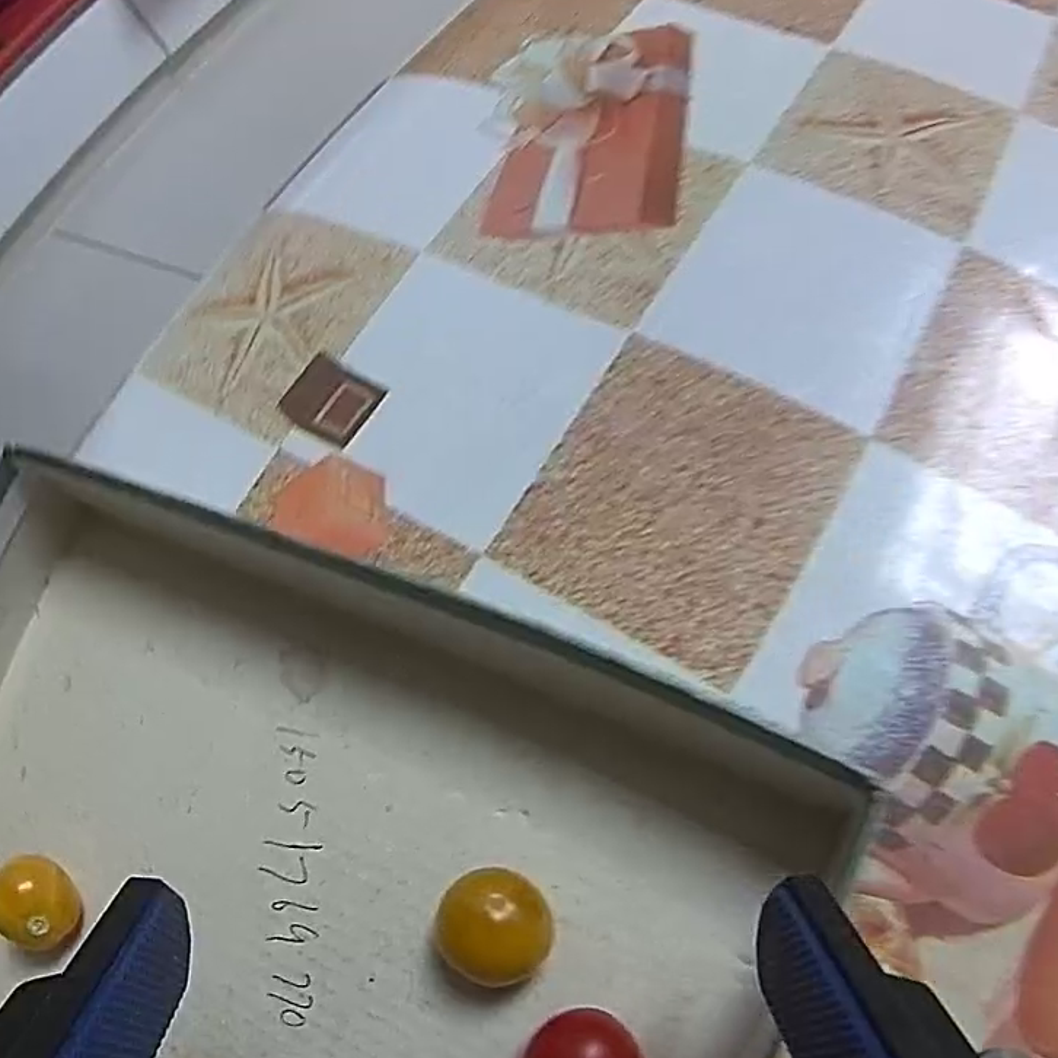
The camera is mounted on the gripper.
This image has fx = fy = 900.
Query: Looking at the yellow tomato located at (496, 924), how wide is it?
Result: 2.1 centimeters
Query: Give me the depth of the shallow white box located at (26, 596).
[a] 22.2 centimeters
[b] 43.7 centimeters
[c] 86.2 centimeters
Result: a
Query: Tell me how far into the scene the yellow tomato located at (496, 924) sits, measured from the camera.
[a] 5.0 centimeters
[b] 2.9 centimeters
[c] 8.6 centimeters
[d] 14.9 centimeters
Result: d
